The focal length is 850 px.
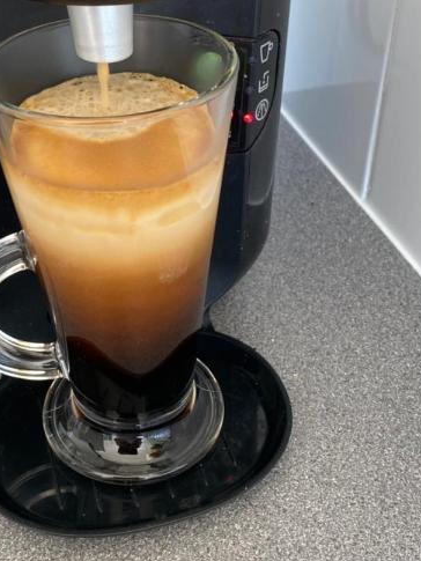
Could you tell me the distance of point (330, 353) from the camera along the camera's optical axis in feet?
1.67

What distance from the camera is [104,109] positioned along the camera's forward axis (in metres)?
0.37

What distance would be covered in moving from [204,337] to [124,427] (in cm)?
8

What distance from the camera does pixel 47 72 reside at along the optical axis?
38cm

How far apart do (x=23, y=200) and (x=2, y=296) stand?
93mm

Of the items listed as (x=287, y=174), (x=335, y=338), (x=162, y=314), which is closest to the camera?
(x=162, y=314)

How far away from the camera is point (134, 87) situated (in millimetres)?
391

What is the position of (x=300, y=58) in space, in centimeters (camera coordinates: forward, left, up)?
(68, -7, 18)

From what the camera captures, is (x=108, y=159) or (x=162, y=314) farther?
(x=162, y=314)

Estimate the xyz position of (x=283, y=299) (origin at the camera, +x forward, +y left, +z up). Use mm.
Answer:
(547, -47, -11)

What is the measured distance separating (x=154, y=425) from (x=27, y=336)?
0.09 meters

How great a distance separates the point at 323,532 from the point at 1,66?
26 centimetres

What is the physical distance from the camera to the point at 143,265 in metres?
0.39

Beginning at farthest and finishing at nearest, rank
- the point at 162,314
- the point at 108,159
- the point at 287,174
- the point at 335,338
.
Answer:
the point at 287,174
the point at 335,338
the point at 162,314
the point at 108,159

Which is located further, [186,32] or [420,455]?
[420,455]

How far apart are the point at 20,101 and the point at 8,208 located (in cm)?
7

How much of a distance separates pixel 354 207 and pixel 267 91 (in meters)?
0.20

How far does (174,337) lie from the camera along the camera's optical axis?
1.41ft

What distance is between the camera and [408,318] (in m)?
0.54

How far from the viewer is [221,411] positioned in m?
0.47

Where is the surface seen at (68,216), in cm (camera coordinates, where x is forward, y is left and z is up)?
(36, 6, 3)

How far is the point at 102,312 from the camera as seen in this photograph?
40cm

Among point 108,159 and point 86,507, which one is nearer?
point 108,159
